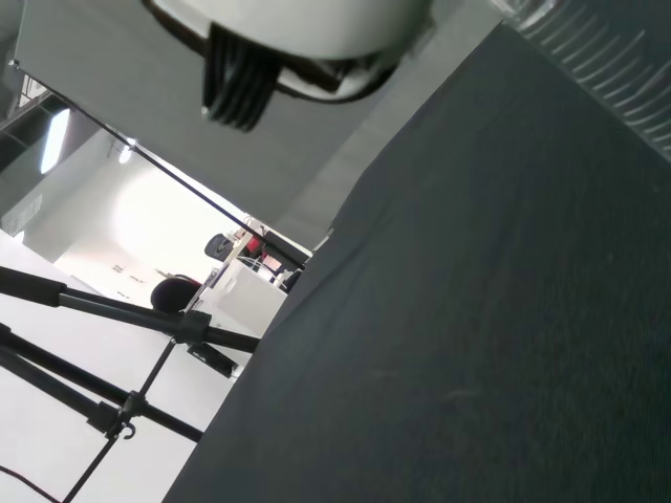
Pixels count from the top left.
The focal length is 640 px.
Q1. Nearer to camera: the point at x=182, y=162, or the point at x=133, y=294? Use a full sentence.
A1. When the point at x=182, y=162 and the point at x=133, y=294 are compared by distance to the camera, the closer is the point at x=182, y=162.

Q2. how far away is the point at x=435, y=444 from the camera in this shot
I need it in m. Use a full sentence.
A2. The image puts the point at x=435, y=444 at a depth of 0.22 meters.

Q3. I want to know how far the point at x=527, y=259 is from the camera. I need it in m. Use a full sentence.
A3. The point at x=527, y=259 appears at a camera distance of 0.25 meters.

Q4. Is the point at x=180, y=52 nearer to the point the photo was taken from than the point at x=648, y=344? Answer yes or no.
A4. No.

Q5. How far is the point at x=29, y=170 from where the picture was taken (m)? Tell me briefly.
A5. The point at x=29, y=170 sits 5.92 meters from the camera.

Q6. The point at x=180, y=52 and the point at x=182, y=162: distance (m)? Use a full sentence.
A6. The estimated distance from the point at x=182, y=162 to the point at x=180, y=52 is 0.48 meters.

